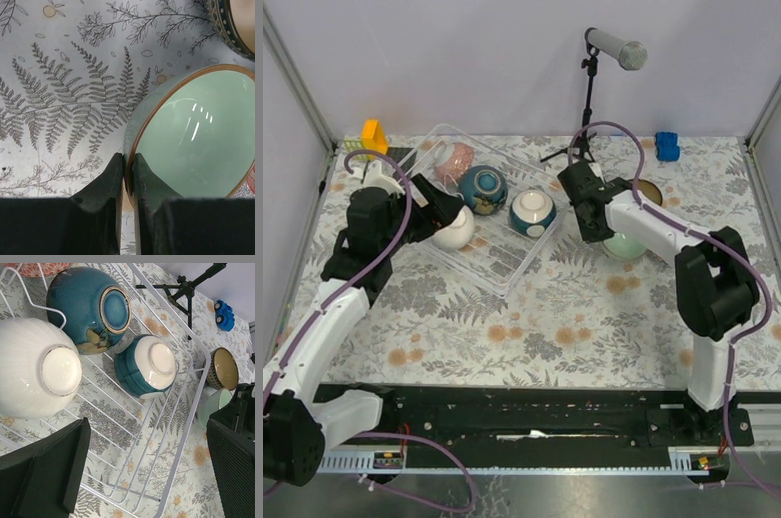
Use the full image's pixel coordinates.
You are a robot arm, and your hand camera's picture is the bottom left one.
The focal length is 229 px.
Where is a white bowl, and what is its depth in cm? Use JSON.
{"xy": [26, 369], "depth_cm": 21.8}
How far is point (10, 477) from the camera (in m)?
0.066
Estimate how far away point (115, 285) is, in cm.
29.6
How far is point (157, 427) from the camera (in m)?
0.462
